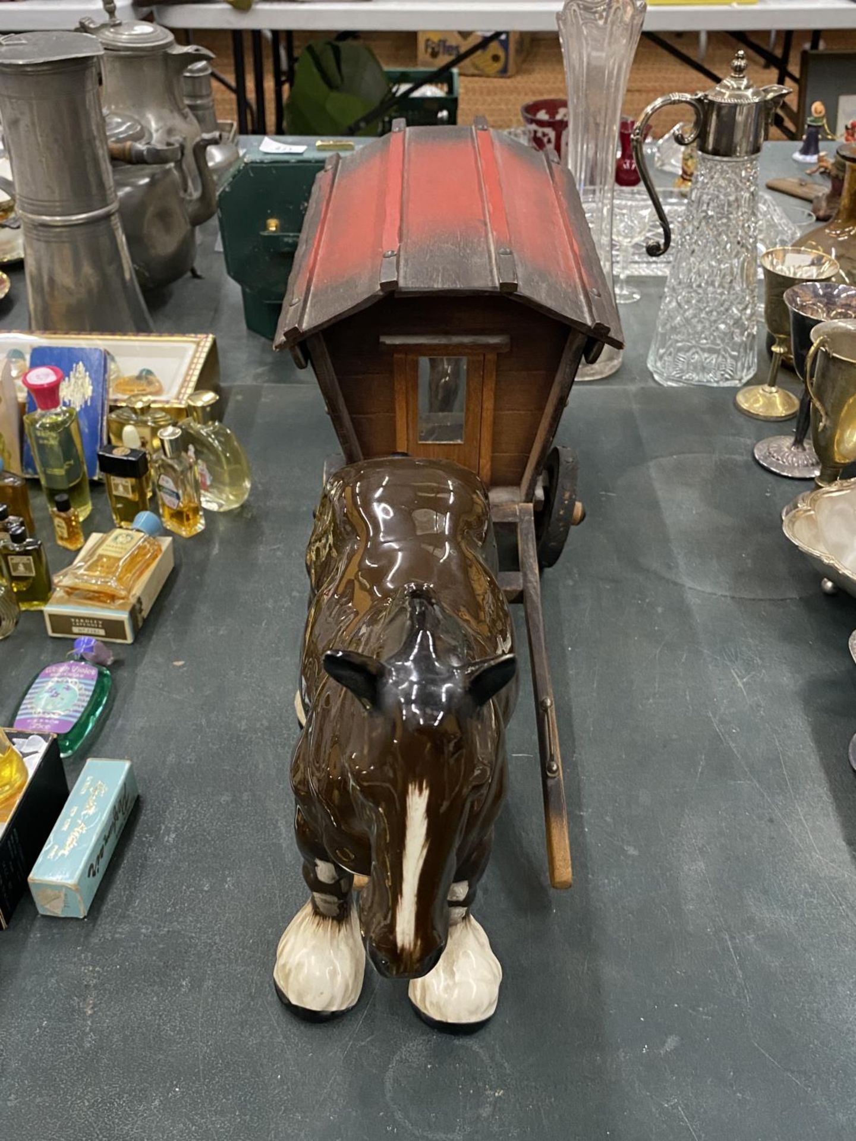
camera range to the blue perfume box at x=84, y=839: 0.798 m
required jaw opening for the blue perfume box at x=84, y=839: 0.033 m
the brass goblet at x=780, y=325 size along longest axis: 0.122 m
